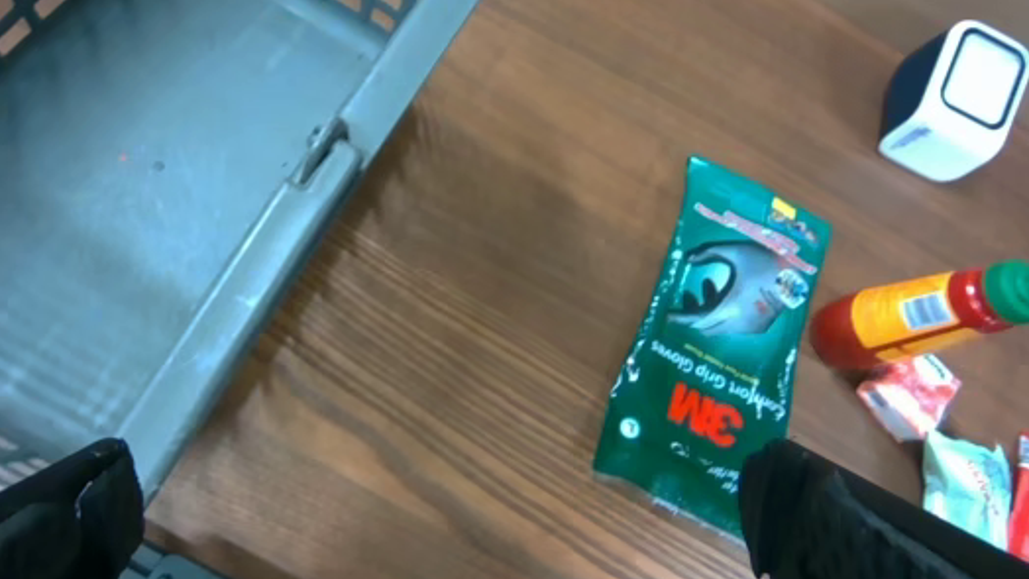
(1) Real-world size check: the red packet at (908, 395) or the green pouch at (704, 387), which is smaller?
Solution: red packet
(2) If the robot picked up the green pouch at (704, 387), which horizontal direction would it need to carry it to reach the sauce bottle at (904, 318)?
Solution: right
(3) Getting the green pouch at (704, 387) to the red packet at (908, 395) means moving it which way on screen, right or left?
Solution: right
